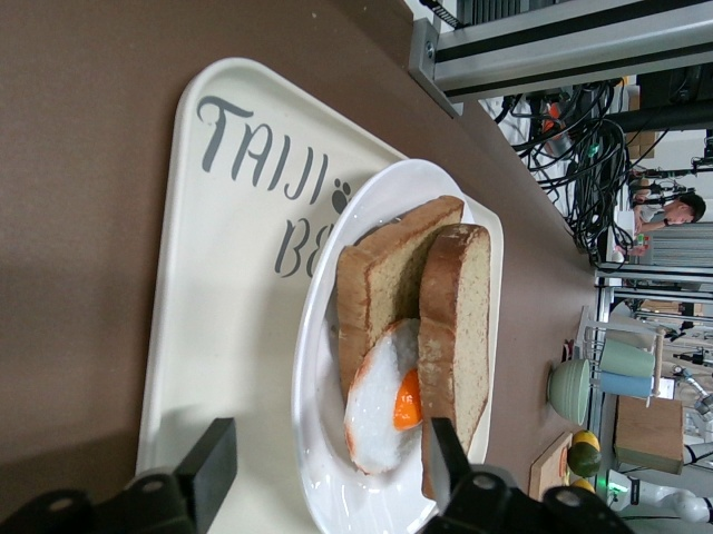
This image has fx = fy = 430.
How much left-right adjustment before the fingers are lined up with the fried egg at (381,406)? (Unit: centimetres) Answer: My estimate is 2.1 cm to the right.
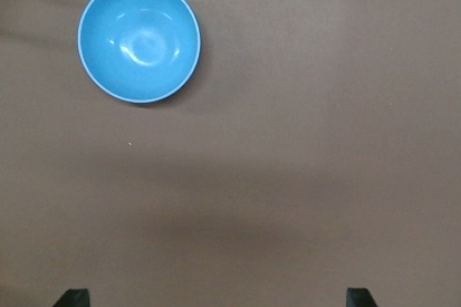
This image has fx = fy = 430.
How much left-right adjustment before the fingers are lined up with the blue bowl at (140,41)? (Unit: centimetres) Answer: My estimate is 11.7 cm to the left.
